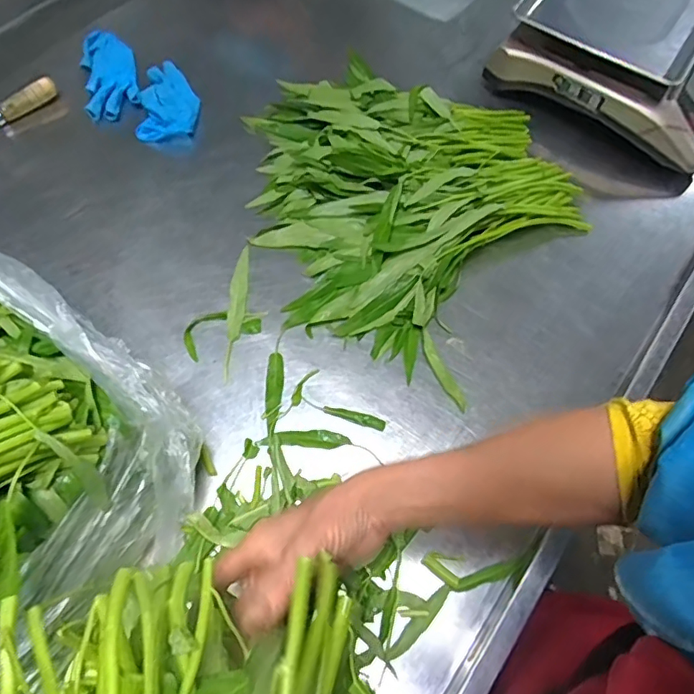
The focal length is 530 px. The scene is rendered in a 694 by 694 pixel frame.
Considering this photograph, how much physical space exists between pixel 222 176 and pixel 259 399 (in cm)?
33.3

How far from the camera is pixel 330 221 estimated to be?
666 mm

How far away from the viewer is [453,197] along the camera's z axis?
0.658m

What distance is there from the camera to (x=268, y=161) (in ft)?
2.412

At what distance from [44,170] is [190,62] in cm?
26.7

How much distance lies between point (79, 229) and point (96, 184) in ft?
0.244

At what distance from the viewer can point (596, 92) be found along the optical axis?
72.6 cm

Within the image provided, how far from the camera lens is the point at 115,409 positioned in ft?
1.399

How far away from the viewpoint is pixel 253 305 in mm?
642

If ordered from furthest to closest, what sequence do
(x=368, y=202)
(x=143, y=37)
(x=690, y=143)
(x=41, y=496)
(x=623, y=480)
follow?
(x=143, y=37) → (x=690, y=143) → (x=368, y=202) → (x=41, y=496) → (x=623, y=480)

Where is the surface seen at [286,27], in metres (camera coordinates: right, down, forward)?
(-0.115, -0.604, 1.005)

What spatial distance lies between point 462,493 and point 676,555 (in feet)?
0.426

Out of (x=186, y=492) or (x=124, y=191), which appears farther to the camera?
(x=124, y=191)

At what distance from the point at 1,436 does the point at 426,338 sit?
16.93 inches

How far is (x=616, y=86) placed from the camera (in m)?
0.709

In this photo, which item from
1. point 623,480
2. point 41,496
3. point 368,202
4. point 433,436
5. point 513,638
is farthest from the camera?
point 368,202

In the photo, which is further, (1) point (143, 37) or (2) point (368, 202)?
(1) point (143, 37)

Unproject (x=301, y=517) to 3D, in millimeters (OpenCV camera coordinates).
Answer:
(-31, 116, 359)

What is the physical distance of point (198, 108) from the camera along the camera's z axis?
0.755m

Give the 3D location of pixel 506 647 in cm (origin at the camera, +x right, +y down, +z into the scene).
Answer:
(14.0, 26.3, 46.5)

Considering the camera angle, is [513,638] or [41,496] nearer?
[41,496]

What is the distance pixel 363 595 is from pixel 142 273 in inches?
17.75

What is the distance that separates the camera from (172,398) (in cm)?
51.3
